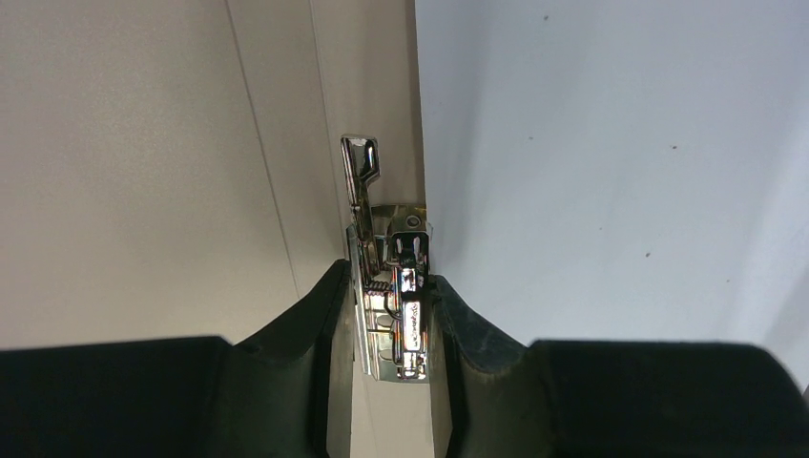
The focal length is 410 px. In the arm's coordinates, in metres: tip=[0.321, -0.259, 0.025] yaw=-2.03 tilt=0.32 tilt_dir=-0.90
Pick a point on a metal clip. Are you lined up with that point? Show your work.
Metal clip: pixel (396, 297)
Going straight down, the gripper lands at: (395, 279)
Offset right in the image ≈ 0.000 m
Offset up in the image ≈ -0.009 m
Image right, in the arm's axes = (cos(yaw), sin(yaw)) = (cos(-2.03), sin(-2.03)) = (-0.443, -0.896)
Image up, in the arm's axes = (-sin(yaw), cos(yaw)) = (0.896, -0.443)
Move = offset right · image right + offset up · image up = 0.000 · (-0.443, -0.896) + (-0.009) · (0.896, -0.443) = (-0.008, 0.004) m
New position = tip + move = (0.321, -0.259) + (-0.008, 0.004) = (0.313, -0.255) m
Length of the move = √((-0.008)² + 0.004²) = 0.009 m
Lined up (within 0.02 m)? 0.009 < 0.02, so yes
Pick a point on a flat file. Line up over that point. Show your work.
Flat file: pixel (162, 181)
Going straight down, the gripper lands at: (395, 279)
Offset right in the image ≈ -0.071 m
Offset up in the image ≈ 0.038 m
Image right, in the arm's axes = (cos(yaw), sin(yaw)) = (cos(-2.03), sin(-2.03)) = (-0.443, -0.896)
Image up, in the arm's axes = (-sin(yaw), cos(yaw)) = (0.896, -0.443)
Move = offset right · image right + offset up · image up = -0.071 · (-0.443, -0.896) + 0.038 · (0.896, -0.443) = (0.066, 0.047) m
New position = tip + move = (0.321, -0.259) + (0.066, 0.047) = (0.387, -0.212) m
Length of the move = √(0.066² + 0.047²) = 0.081 m
Already lined up (within 0.02 m)? 0.081 ≥ 0.02, so no
